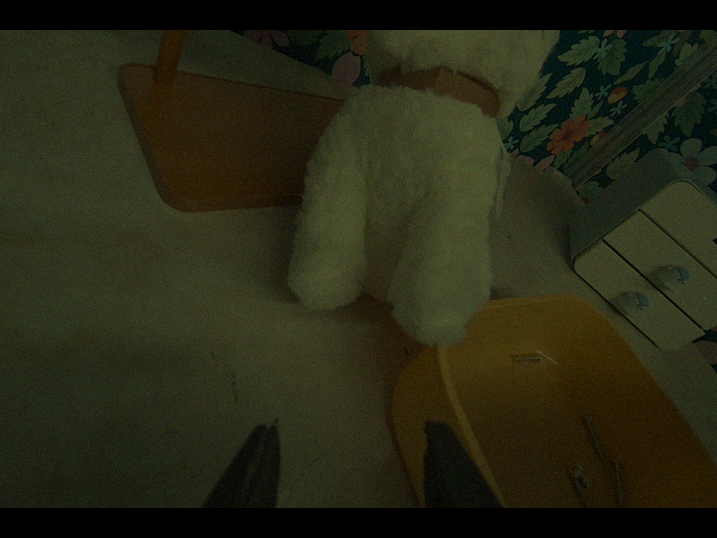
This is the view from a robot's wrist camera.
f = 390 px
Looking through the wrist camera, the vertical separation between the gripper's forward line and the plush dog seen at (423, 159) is 18mm up.
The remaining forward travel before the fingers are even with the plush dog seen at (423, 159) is 144mm.
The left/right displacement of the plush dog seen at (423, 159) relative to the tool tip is 35mm right.
